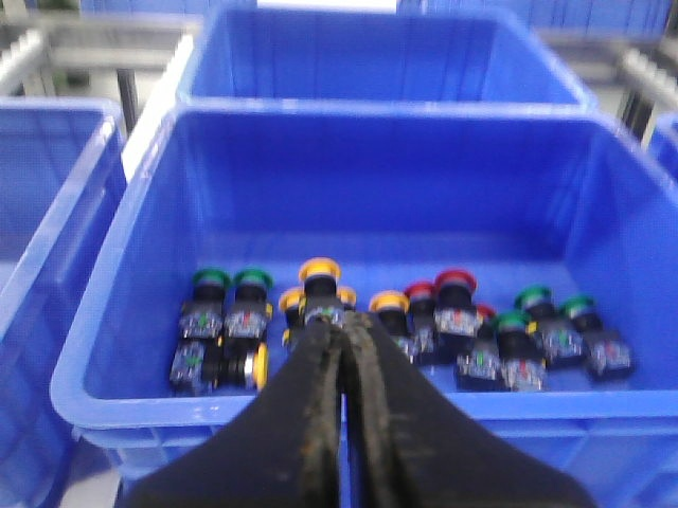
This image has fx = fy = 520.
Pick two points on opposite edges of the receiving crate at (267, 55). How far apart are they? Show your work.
Actual span ≈ 42.9 cm
Edge pixels: (193, 52), (557, 59)
Apparent span = sqrt((557 - 193)^2 + (59 - 52)^2) = 364 px
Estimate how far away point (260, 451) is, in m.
0.07
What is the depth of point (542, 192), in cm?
56.7
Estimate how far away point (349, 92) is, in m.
0.82
